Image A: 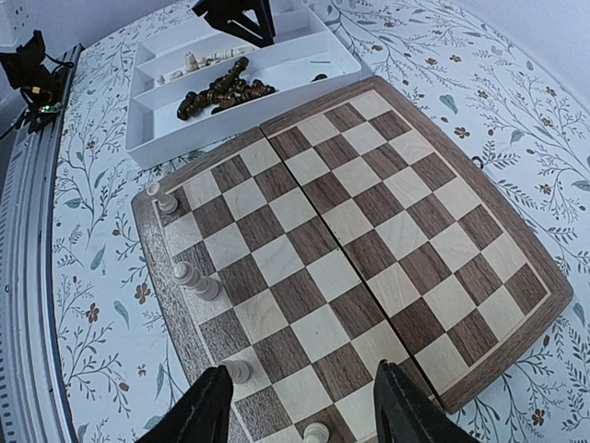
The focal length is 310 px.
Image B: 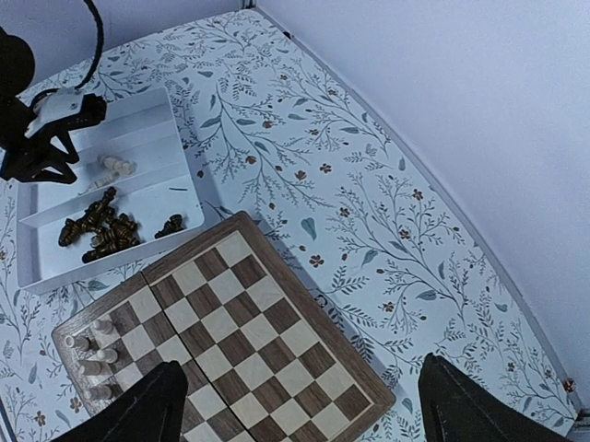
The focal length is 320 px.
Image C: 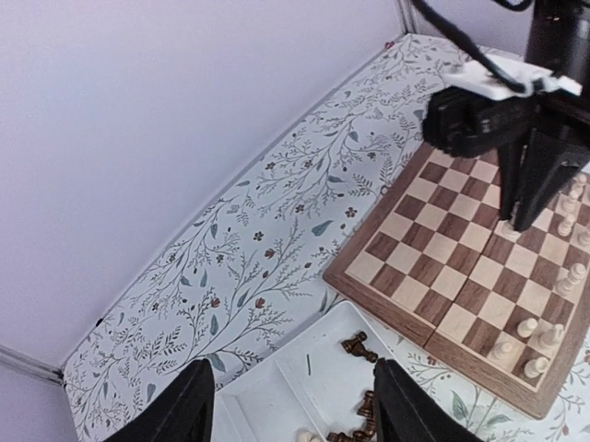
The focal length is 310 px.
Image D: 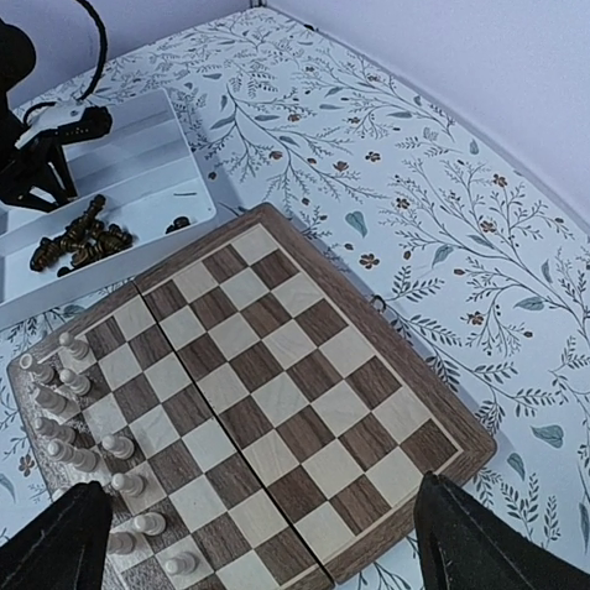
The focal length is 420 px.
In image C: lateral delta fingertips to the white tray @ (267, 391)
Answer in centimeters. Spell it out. three centimetres to the left
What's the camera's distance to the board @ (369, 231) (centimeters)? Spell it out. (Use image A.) twenty-three centimetres
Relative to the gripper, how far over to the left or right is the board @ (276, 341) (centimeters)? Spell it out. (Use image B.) two centimetres to the left
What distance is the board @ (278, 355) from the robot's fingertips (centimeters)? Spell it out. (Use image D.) twenty-one centimetres
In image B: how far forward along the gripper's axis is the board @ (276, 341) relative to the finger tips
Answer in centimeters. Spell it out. seventeen centimetres
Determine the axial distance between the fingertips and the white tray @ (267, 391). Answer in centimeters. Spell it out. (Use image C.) fourteen centimetres
